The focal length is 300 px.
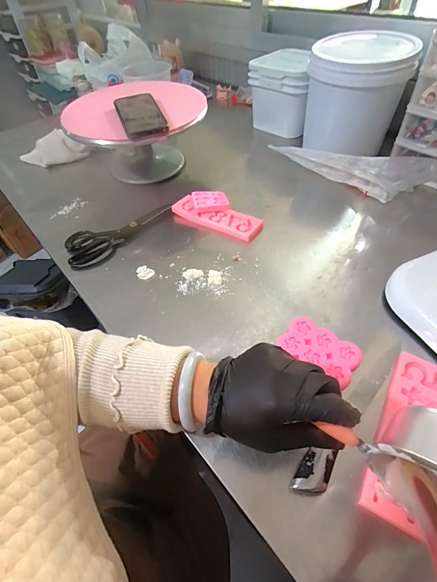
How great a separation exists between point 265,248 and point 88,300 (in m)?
0.295

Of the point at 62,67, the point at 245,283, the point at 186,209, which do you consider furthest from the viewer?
the point at 62,67

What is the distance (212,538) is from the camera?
0.536 m

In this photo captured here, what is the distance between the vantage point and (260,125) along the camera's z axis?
2.649 feet

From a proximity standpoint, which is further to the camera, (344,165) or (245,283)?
(344,165)

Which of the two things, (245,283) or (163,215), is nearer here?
(245,283)

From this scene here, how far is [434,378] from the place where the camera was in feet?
1.126

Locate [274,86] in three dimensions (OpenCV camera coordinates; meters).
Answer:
(0.131, -0.480, 0.709)

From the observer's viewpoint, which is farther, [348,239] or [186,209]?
[186,209]

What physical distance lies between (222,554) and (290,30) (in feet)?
4.404

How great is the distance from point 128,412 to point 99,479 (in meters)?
0.305

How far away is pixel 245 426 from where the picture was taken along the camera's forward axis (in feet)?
0.861

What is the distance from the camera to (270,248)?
1.670 ft

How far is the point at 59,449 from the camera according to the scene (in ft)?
0.986

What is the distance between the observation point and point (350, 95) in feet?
1.998

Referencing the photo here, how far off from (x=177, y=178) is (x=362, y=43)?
50.3 cm

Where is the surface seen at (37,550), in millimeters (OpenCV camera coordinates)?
(-141, 201, 234)

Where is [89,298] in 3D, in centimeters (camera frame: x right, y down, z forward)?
(-20.0, 1.1, 46.8)

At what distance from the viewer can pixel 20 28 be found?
154.9cm

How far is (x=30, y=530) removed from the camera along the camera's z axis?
9.46 inches

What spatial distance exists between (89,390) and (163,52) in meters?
1.142

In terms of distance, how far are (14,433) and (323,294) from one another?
40.1 cm

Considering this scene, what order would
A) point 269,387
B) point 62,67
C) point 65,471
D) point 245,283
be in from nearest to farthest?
1. point 269,387
2. point 65,471
3. point 245,283
4. point 62,67
